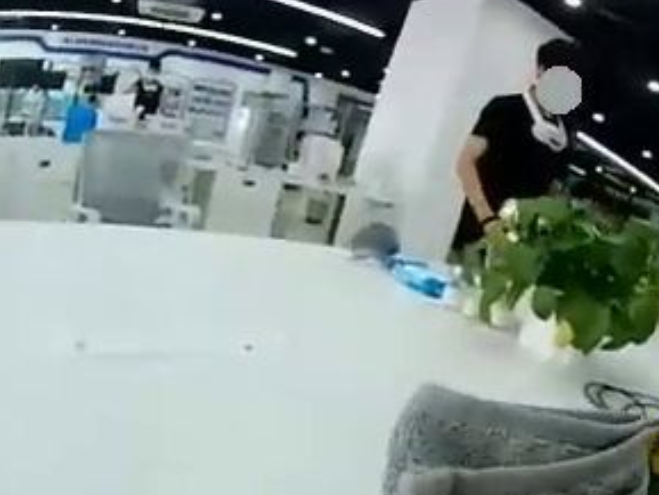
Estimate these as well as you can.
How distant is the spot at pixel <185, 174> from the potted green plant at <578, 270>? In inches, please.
94.1 inches
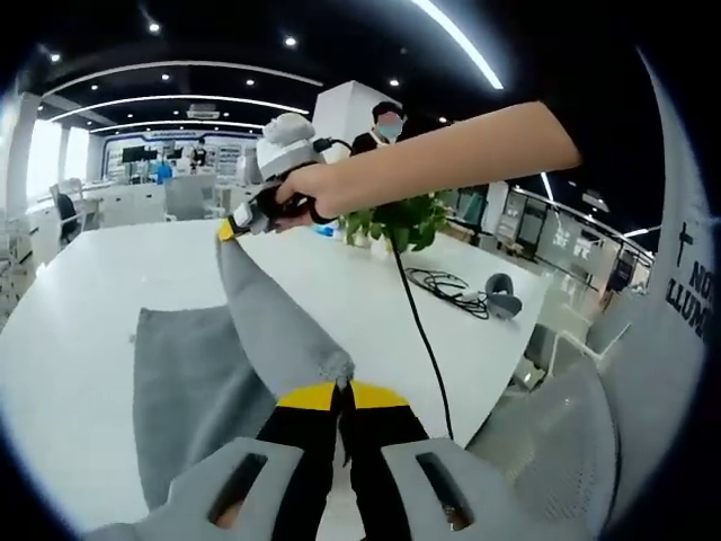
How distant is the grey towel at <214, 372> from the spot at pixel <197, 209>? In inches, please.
93.6 inches
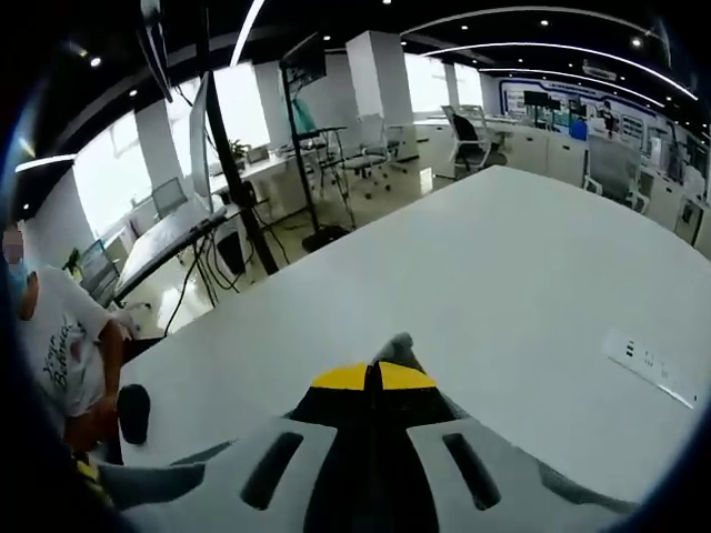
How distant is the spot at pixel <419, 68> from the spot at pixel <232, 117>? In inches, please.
157.3 inches
